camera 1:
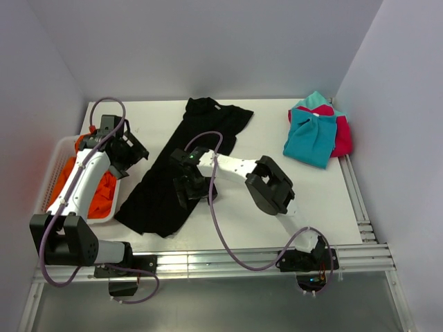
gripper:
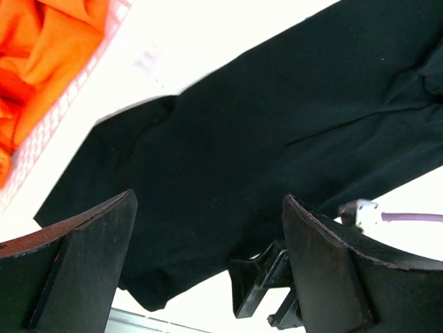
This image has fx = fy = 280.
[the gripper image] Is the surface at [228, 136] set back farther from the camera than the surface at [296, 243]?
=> yep
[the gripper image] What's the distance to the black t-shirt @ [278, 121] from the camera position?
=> 30.0 cm
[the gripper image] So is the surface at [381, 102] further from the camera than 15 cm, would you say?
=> yep
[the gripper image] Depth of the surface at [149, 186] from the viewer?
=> 29.4 cm
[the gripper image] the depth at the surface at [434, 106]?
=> 33.1 cm
